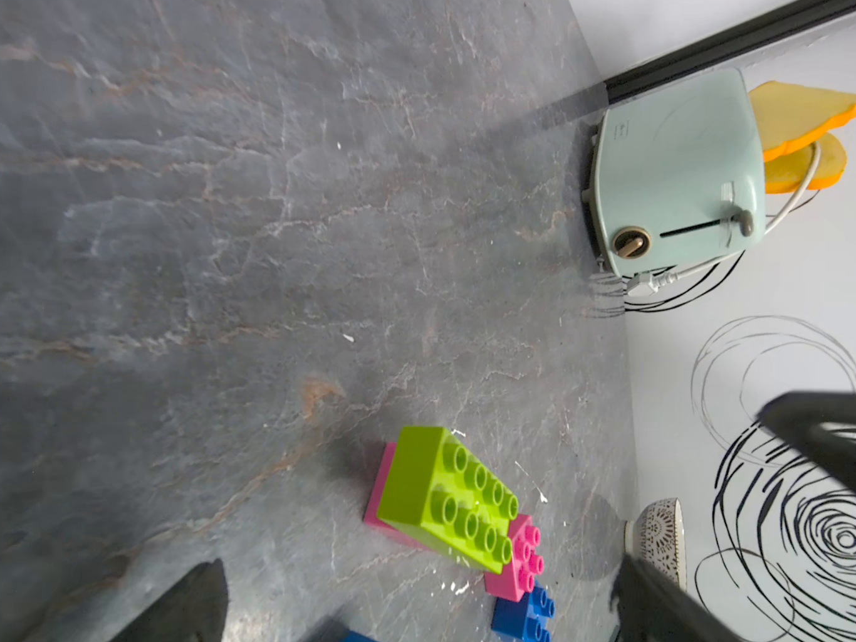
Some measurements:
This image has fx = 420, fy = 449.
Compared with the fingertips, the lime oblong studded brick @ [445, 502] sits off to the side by 9 mm to the right.
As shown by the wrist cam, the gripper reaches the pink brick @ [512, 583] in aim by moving down.
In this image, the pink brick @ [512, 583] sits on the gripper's right.
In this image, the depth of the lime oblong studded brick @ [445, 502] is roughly 135 mm.
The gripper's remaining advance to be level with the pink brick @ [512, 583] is 84 mm.
